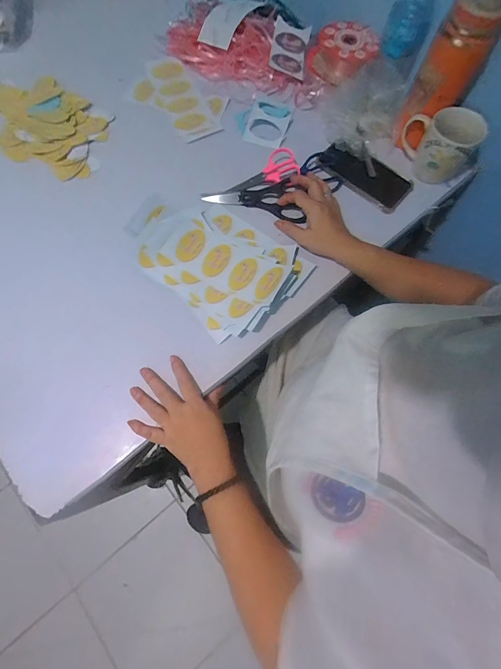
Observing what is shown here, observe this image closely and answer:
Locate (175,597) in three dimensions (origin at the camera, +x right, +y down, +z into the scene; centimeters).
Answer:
(-24.4, 85.0, 106.9)

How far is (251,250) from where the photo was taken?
52.8cm

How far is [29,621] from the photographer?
1039 mm

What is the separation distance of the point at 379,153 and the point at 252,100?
273 millimetres

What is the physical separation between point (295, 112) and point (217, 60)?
19.8cm

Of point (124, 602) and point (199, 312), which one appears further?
point (124, 602)

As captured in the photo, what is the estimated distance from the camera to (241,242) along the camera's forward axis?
21.21 inches

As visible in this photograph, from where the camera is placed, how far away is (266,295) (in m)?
0.48

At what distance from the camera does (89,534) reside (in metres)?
1.03

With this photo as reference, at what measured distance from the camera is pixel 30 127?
23.10 inches

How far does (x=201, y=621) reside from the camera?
1.06m

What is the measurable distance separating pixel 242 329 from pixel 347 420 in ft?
0.76

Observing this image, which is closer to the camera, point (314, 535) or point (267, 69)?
point (314, 535)

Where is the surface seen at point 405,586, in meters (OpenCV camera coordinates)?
(0.094, 0.153, 0.203)

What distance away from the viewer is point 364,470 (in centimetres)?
24.7

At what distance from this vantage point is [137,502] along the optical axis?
111.3 centimetres

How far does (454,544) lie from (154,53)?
3.114ft

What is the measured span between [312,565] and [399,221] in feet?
1.94

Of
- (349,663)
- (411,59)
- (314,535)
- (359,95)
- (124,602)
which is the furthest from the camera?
(124,602)

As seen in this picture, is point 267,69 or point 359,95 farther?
point 267,69

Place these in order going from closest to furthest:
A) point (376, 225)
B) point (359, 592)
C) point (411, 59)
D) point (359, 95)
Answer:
point (359, 592), point (411, 59), point (359, 95), point (376, 225)

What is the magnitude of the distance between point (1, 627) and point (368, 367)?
142.5 cm

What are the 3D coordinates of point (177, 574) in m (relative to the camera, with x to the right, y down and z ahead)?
(-0.244, 0.792, 1.093)
